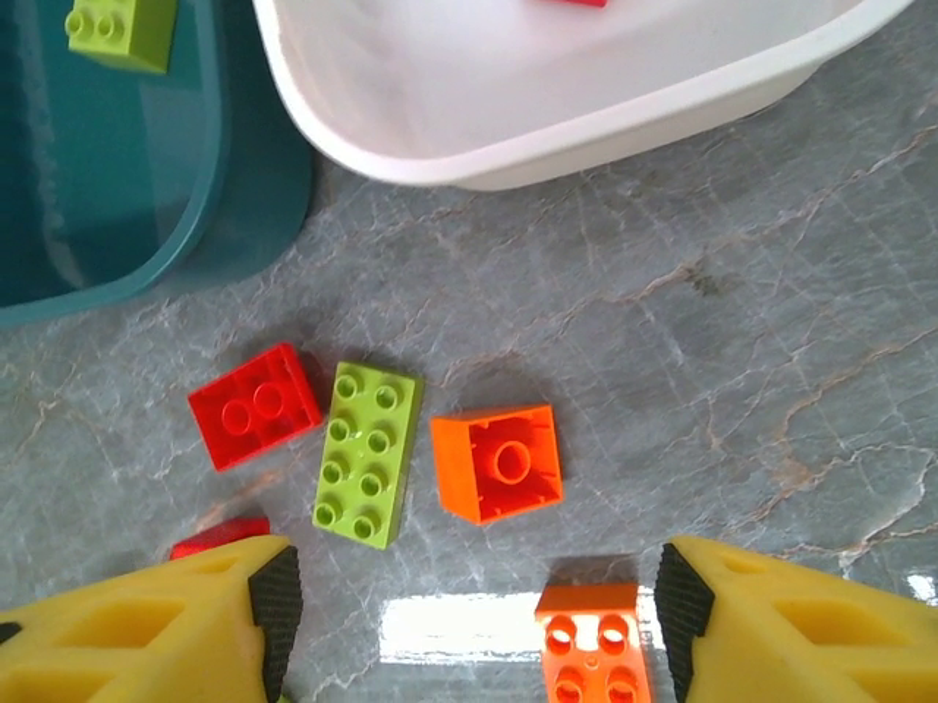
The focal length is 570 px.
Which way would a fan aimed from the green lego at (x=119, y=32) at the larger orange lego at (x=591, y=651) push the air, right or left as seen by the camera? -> Right
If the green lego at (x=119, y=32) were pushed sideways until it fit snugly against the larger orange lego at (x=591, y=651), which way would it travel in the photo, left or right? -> Right
